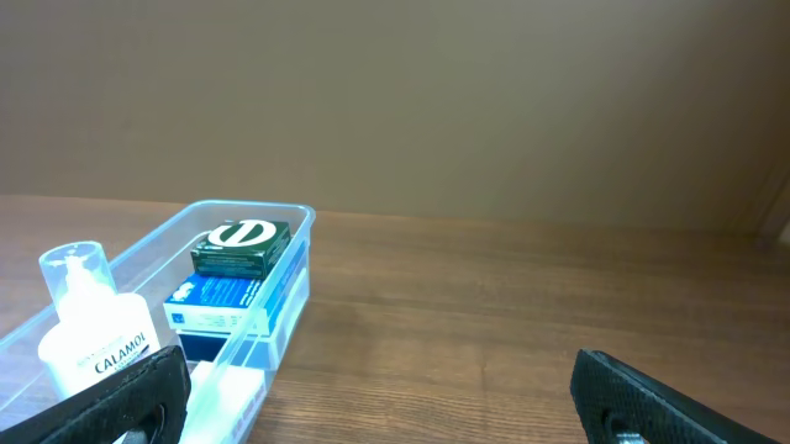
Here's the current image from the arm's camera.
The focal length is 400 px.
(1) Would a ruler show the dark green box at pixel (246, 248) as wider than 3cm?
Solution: Yes
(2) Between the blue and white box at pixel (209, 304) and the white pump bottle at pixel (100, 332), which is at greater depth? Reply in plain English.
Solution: The blue and white box.
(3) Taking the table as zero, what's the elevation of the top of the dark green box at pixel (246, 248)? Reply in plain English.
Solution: It reaches 10.2cm.
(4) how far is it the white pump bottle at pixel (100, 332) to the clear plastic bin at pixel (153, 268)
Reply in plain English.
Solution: 12.7cm
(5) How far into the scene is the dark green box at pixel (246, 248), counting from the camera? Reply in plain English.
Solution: Estimated at 32.3cm.
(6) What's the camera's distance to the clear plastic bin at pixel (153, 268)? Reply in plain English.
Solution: 35.3cm or so.
